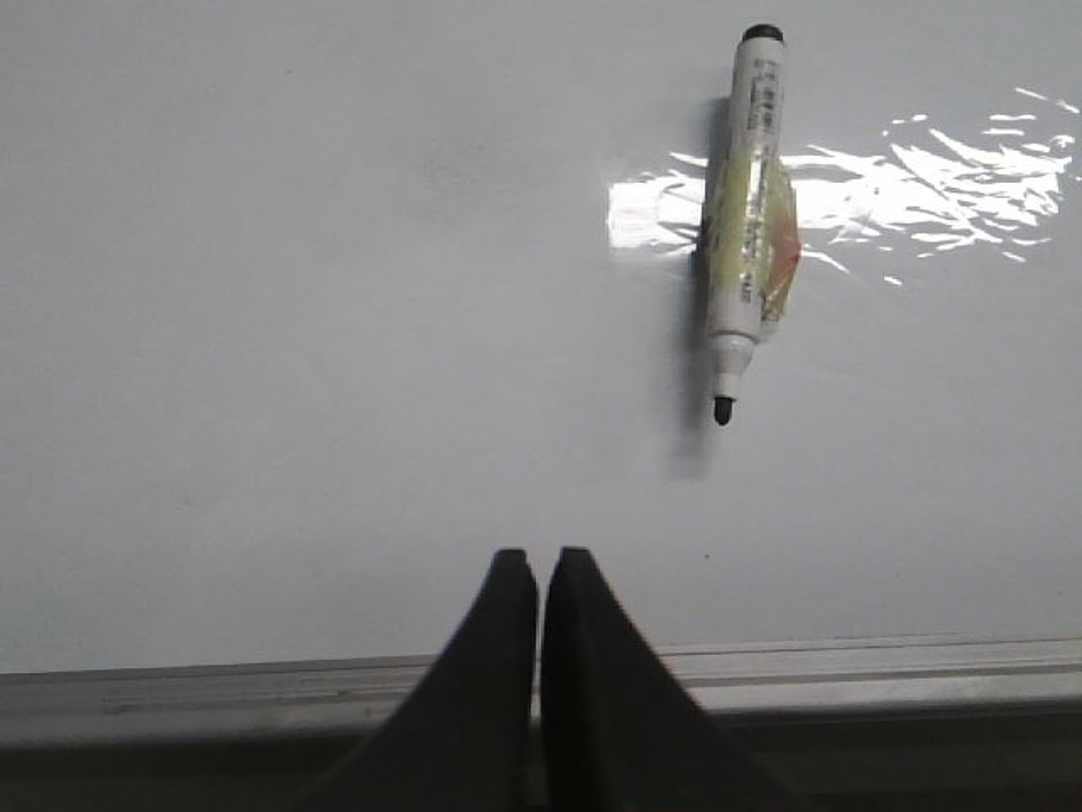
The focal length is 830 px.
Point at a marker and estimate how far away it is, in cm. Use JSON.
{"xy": [741, 241], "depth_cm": 24.3}
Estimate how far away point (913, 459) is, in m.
0.25
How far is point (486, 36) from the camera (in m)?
0.30
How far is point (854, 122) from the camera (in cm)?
28.3
